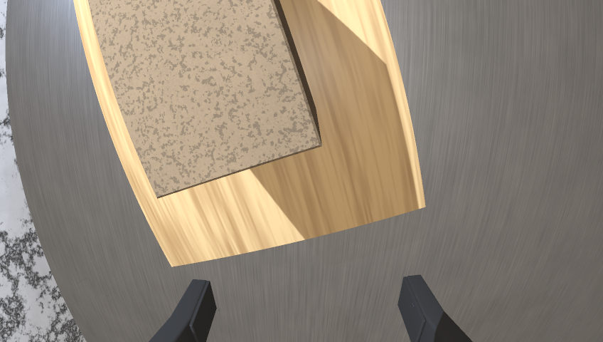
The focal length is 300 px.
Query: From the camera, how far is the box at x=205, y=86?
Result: Estimated at 0.085 m.
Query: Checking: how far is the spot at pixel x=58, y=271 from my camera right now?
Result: 0.241 m.
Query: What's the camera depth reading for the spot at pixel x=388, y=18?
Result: 0.163 m.
